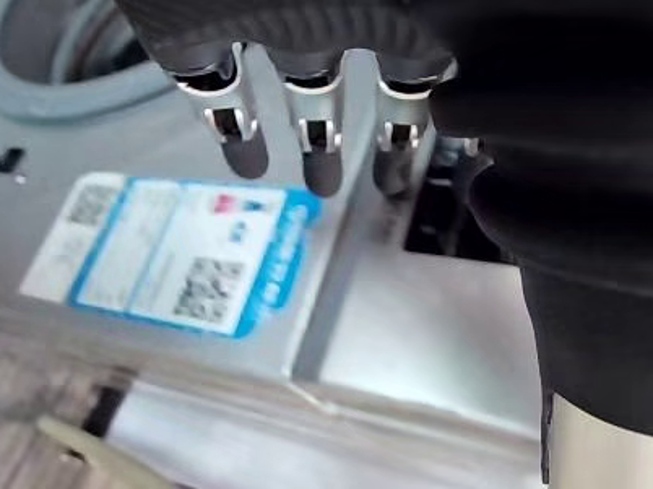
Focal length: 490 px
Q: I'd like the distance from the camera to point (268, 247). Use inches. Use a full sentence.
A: The range from the camera to point (268, 247) is 7.6in.
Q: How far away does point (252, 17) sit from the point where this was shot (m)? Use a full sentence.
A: Point (252, 17) lies at roughly 0.096m from the camera.
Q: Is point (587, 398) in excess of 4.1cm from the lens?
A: Yep
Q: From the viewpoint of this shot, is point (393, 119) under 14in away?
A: Yep
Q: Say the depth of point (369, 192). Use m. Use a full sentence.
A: The distance between the lens and point (369, 192) is 0.196m.
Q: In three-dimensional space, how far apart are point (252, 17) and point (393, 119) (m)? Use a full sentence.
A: Between point (252, 17) and point (393, 119), the distance is 0.067m.
